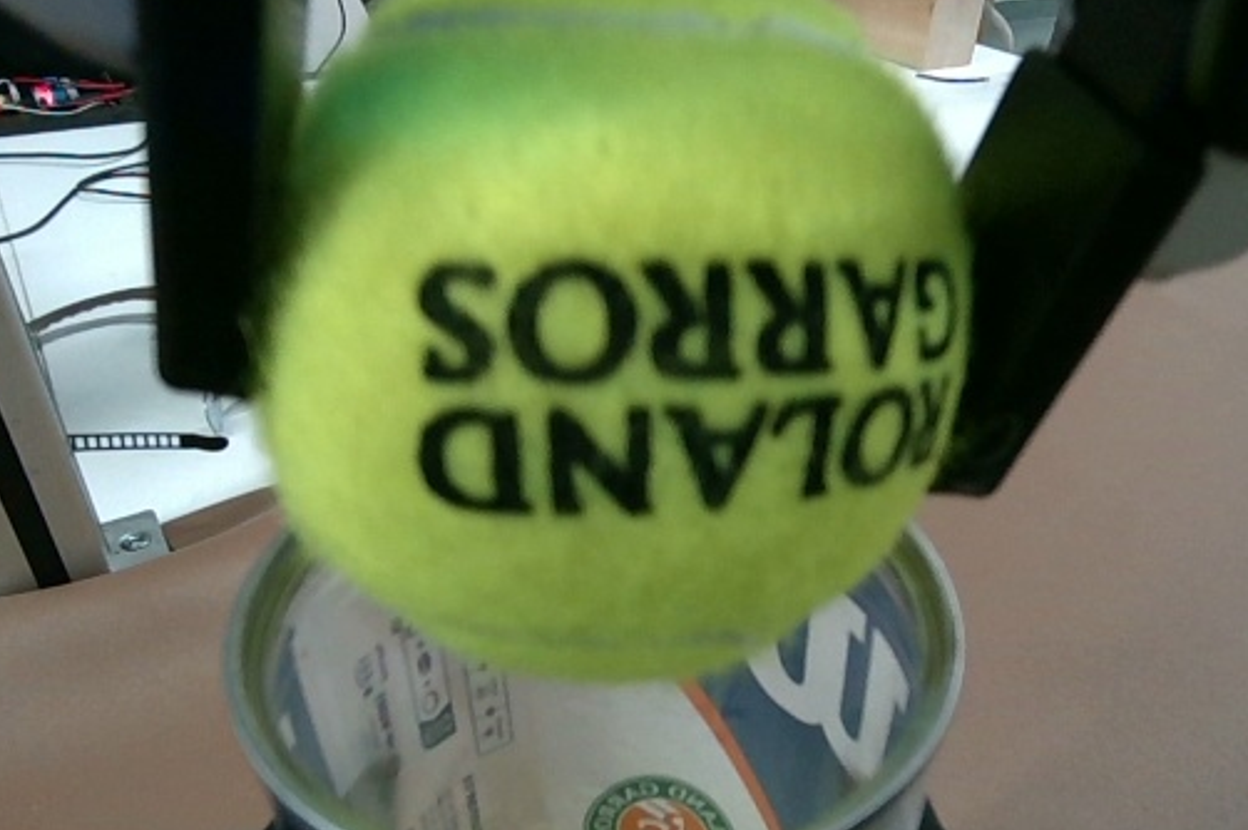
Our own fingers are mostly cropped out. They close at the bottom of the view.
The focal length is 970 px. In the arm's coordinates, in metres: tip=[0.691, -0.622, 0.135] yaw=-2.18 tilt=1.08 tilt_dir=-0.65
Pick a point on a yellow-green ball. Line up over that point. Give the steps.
Yellow-green ball: pixel (620, 299)
Where the gripper would land: (623, 812)
Gap right in the image ≈ -0.002 m
Gap up in the image ≈ -0.036 m, after correcting for the viewing angle (in raw pixels, the point is above the landing spot)
Image right, in the arm's axes = (cos(yaw), sin(yaw)) = (cos(-2.18), sin(-2.18)) = (-0.572, -0.820)
Image up, in the arm's axes = (-sin(yaw), cos(yaw)) = (0.820, -0.572)
Move = gap right × image right + gap up × image up = -0.002 × (-0.572, -0.820) + (-0.036) × (0.820, -0.572) = (-0.028, 0.022) m
New position = tip + move = (0.691, -0.622) + (-0.028, 0.022) = (0.663, -0.600) m
Distance to move = √((-0.028)² + 0.022²) = 0.036 m
Lined up before the move (within 0.02 m)? 0.036 ≥ 0.02, so no
